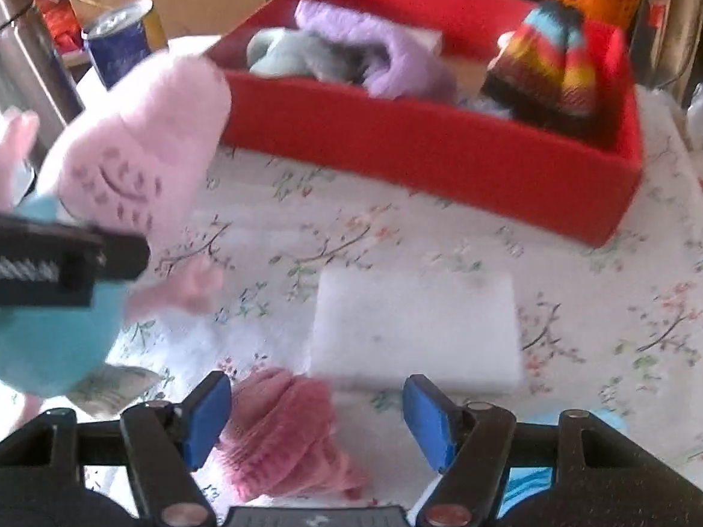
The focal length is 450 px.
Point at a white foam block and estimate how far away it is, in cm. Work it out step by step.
Pixel: (415, 323)
Edge pixels: (311, 326), (520, 333)
Apparent size = sqrt((520 - 311)**2 + (333 - 326)**2) = 209 px
True size ~ 9.8 cm
Distance from the camera = focal length * true size / apparent size = 450 * 9.8 / 209 = 21.1 cm
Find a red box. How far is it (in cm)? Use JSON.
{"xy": [402, 144], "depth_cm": 23.8}
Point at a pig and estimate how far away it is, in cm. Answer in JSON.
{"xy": [132, 148], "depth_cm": 14.8}
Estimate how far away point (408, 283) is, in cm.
21.1
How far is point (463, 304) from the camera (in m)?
0.203
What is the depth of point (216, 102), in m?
0.156
